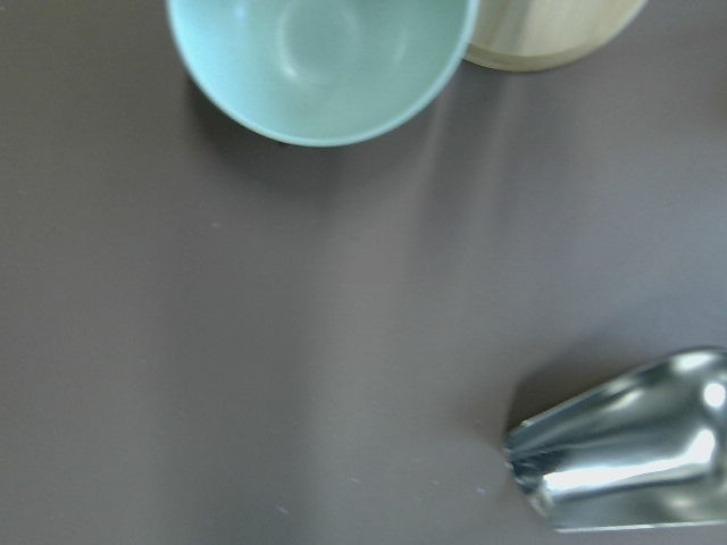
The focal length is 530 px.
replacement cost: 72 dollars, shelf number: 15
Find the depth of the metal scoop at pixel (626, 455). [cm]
29 cm
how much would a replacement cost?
a replacement would cost 72 dollars.
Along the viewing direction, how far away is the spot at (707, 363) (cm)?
27 cm
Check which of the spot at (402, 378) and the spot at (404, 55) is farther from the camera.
The spot at (402, 378)
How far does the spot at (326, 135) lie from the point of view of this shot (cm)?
24 cm
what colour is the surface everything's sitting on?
it's a brownish grey.
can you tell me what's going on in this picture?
it's a slightly blurry view looking down at a plain, mostly empty surface. there's a pale green bowl at the top, with part of a round, light tan object next to it. a shiny metal scoop-like thing is in the bottom right corner, cut off by the edge.
